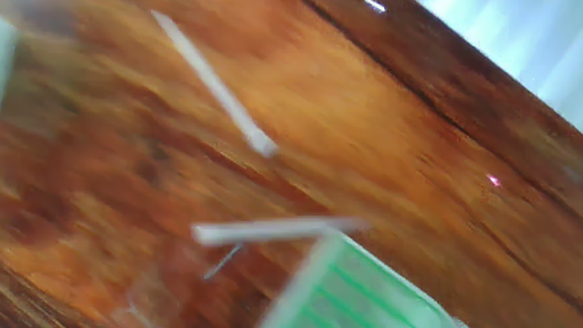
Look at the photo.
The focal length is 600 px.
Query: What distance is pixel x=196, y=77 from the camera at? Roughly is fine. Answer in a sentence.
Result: Pixel x=196, y=77 sits 51 cm from the camera.
